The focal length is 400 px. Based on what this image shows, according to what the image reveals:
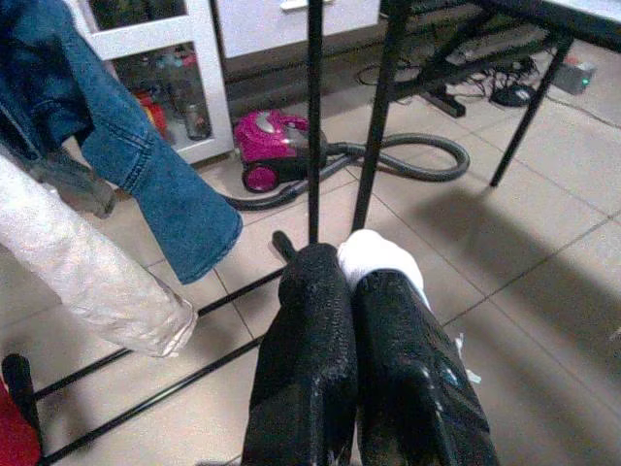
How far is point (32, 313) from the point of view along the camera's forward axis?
89.8 cm

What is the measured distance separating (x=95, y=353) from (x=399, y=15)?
0.865 meters

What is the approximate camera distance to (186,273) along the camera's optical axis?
42.1 cm

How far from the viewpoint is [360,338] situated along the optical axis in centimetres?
6.9

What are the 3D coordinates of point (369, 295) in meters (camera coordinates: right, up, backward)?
(0.010, -0.011, -0.072)

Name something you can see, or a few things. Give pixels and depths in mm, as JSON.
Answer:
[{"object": "pink vacuum cleaner", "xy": [277, 160], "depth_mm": 1119}]

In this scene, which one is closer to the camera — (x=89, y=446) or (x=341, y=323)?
(x=341, y=323)

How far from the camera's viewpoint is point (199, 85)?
107.6cm

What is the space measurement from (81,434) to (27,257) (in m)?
0.571

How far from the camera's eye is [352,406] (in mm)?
61

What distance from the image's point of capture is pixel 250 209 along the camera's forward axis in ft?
3.722

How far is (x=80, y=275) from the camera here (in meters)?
0.353

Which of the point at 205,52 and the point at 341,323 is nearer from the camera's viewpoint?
the point at 341,323

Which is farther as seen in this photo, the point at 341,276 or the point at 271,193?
the point at 271,193

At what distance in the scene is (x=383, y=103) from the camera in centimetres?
68.3

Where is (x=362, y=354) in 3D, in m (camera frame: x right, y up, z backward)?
(0.008, -0.020, -0.066)

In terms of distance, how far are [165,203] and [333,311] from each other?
361 mm

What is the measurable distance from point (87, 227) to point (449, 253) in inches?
34.87
